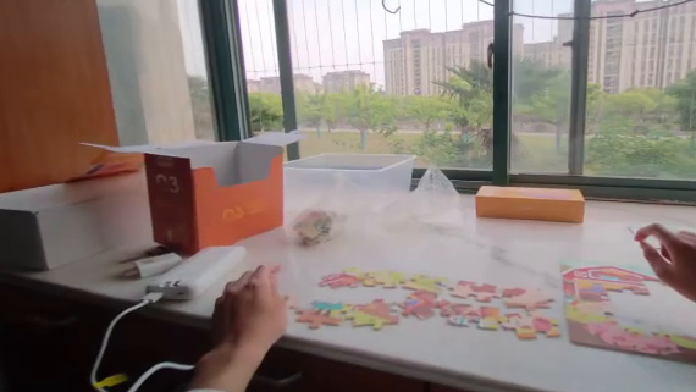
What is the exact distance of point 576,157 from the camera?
37.83 inches

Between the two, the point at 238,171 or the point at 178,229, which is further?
the point at 238,171

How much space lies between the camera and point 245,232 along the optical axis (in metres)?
0.821

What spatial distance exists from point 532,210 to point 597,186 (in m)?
0.294

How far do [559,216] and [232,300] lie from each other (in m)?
0.666

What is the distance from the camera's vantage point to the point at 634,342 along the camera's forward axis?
39.1cm

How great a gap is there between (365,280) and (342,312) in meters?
0.089

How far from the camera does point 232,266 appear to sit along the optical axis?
65.7 centimetres

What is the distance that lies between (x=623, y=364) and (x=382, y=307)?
262 mm

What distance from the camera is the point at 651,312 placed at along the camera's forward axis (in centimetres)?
43.9

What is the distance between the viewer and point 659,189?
0.847 metres

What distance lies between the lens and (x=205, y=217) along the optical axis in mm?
731

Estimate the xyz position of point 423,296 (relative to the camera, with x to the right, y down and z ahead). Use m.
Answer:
(0.102, 0.171, 0.529)

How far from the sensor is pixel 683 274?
396 millimetres

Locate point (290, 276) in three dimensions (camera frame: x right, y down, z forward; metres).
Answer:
(-0.079, 0.152, 0.623)

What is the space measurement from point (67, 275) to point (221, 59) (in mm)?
949

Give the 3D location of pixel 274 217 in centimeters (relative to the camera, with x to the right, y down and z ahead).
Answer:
(-14.9, 5.5, 87.6)

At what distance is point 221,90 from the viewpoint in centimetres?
132.7

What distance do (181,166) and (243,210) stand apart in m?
0.160
